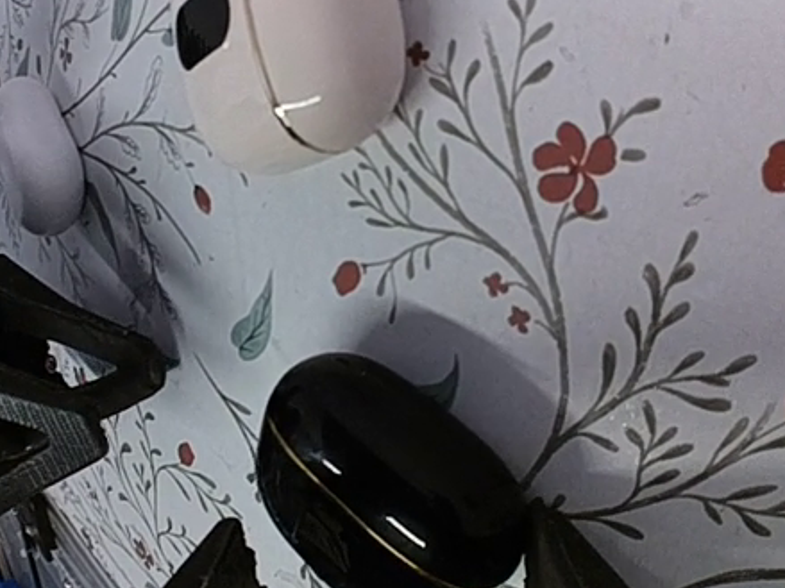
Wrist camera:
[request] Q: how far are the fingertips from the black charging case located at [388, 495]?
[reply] The black charging case located at [388, 495] is 0.6 inches away.
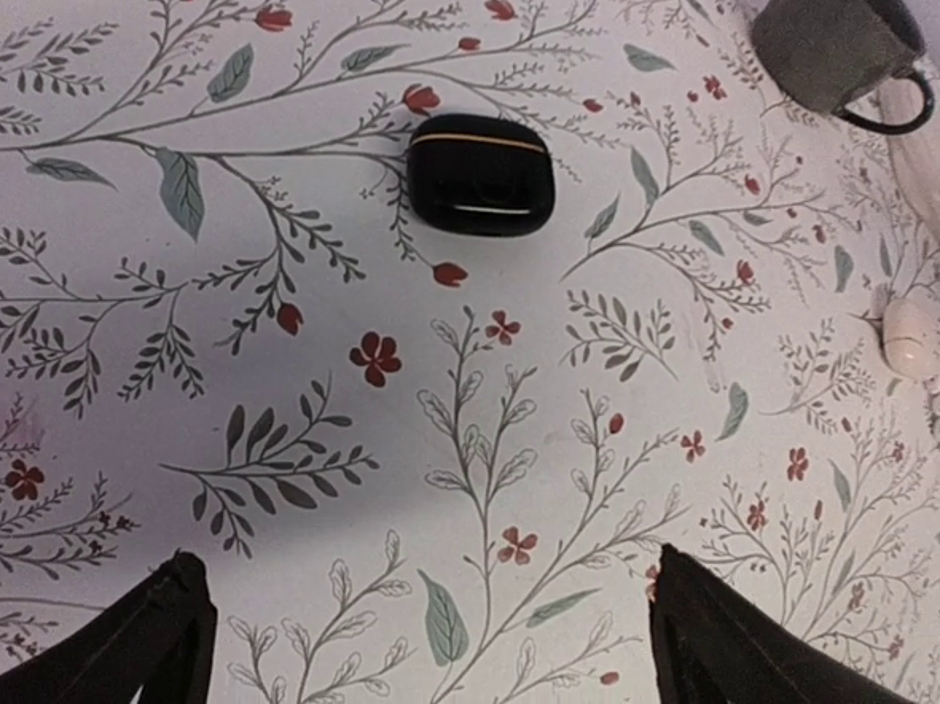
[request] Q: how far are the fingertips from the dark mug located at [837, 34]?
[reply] The dark mug located at [837, 34] is 13.1 inches away.
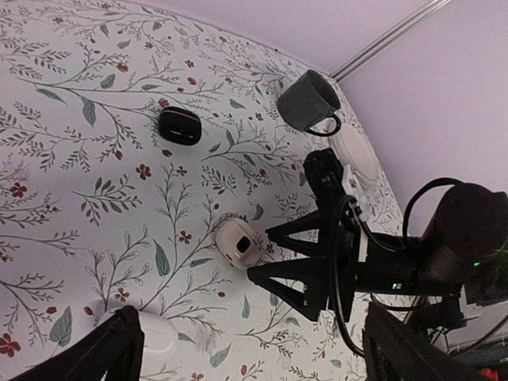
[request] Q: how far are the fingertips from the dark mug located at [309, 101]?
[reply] The dark mug located at [309, 101] is 16.1 inches away.
